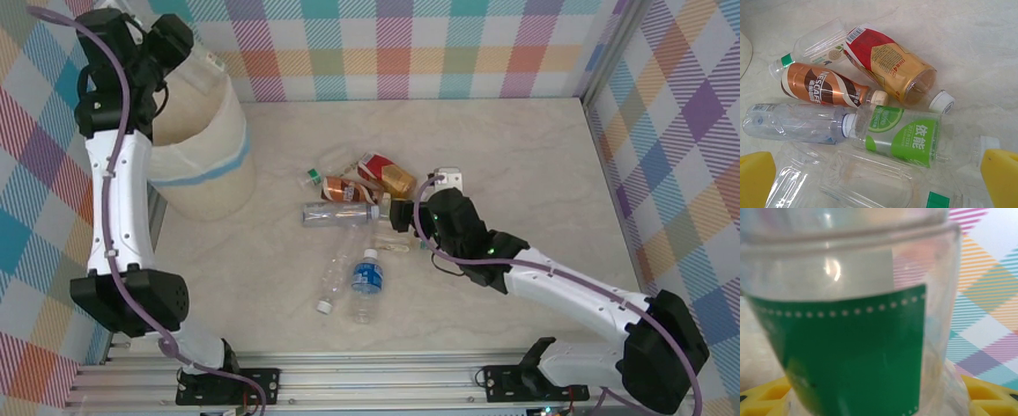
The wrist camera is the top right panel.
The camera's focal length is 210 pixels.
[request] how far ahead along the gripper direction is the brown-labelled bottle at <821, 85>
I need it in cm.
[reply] 19.7
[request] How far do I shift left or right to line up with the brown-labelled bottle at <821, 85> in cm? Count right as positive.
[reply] -7.8
